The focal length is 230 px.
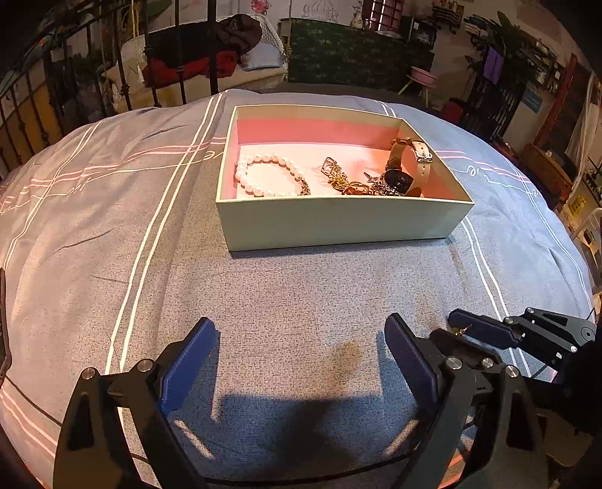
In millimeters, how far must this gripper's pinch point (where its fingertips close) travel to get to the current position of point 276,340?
21

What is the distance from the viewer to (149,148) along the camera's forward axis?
0.25m

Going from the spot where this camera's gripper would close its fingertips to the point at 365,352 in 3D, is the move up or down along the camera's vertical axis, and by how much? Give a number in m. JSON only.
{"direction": "down", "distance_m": 0.023}

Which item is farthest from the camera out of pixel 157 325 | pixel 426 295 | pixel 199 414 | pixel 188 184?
pixel 188 184

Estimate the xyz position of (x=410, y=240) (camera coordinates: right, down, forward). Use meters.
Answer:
(0.094, -0.011, 0.182)

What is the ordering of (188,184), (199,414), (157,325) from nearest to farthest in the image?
(199,414) < (157,325) < (188,184)

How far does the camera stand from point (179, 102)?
93.8 cm

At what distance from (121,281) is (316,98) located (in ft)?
1.34

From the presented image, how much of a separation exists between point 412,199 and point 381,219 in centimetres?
2.6

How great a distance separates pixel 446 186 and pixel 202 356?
0.23 metres

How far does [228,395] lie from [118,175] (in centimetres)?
28.5

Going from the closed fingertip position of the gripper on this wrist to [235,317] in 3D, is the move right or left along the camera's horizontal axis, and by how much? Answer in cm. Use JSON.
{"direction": "left", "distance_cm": 3.9}

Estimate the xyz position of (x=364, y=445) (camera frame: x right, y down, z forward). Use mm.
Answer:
(34, 104, 89)

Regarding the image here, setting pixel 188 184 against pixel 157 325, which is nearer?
pixel 157 325

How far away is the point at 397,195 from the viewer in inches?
8.07

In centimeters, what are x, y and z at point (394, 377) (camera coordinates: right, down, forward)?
(5.6, 7.4, 11.4)

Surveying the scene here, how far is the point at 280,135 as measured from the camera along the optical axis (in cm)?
23.3

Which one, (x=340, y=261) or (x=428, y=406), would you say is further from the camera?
(x=340, y=261)

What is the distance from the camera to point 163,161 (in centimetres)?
23.2

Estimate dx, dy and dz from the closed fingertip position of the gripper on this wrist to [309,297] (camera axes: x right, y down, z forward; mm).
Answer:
(6, -8, 11)

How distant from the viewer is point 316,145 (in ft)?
0.80

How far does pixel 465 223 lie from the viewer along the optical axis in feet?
0.66

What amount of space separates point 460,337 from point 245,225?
0.505ft

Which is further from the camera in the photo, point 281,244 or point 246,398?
point 281,244

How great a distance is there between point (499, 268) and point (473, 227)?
0.05 meters

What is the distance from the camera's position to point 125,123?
294 mm

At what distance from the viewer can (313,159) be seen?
0.23m
